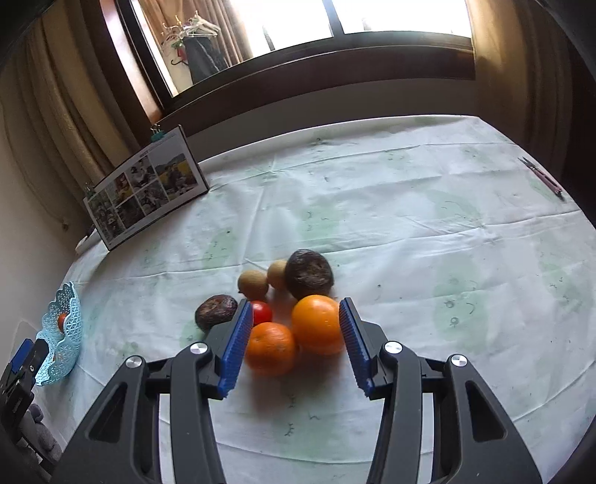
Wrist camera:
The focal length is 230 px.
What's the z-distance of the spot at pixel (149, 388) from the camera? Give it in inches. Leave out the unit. 2.1
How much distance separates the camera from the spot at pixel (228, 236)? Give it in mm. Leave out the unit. 281
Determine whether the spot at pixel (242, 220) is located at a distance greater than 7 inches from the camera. yes
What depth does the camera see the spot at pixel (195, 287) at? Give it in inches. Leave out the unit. 9.3
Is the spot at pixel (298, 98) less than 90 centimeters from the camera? yes
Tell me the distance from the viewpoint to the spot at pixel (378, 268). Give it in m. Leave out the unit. 0.185
